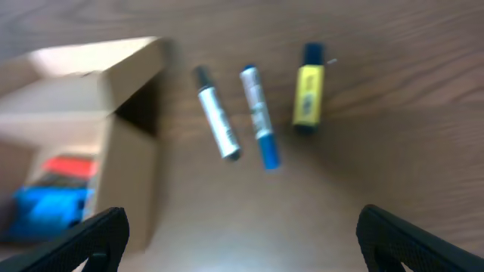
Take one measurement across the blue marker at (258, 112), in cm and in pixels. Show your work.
True size ≈ 13.7 cm
Edges: (247, 66), (273, 169)
Size in pixels = √((273 − 247)² + (169 − 66)²) = 106 px
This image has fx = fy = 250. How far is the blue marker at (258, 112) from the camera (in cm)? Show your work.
Distance from the camera = focal length × true size ÷ size in pixels = 250 × 13.7 ÷ 106 = 32.3 cm
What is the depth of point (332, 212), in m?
0.267
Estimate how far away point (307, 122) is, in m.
0.287
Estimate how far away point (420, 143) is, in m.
0.273
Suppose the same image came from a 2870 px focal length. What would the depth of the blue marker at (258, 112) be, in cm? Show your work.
Distance from the camera = focal length × true size ÷ size in pixels = 2870 × 13.7 ÷ 106 = 370.9 cm
